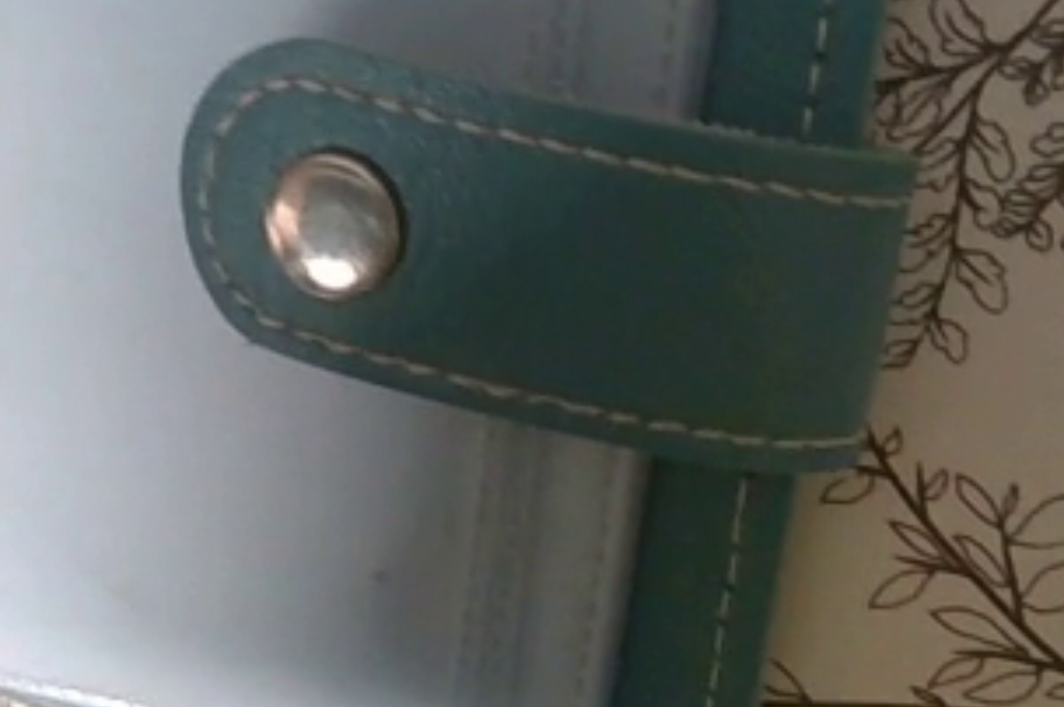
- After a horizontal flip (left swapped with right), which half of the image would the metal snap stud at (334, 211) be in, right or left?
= right
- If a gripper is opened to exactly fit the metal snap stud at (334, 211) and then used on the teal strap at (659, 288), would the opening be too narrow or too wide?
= too narrow
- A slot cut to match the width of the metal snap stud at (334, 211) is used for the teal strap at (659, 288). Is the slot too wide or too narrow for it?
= too narrow
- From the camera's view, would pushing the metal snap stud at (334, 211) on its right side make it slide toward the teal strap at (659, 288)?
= no
